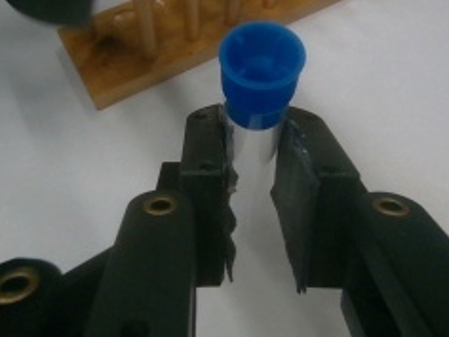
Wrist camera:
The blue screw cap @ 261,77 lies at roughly 6.8 cm from the camera.
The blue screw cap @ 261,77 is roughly 1.2 cm across.
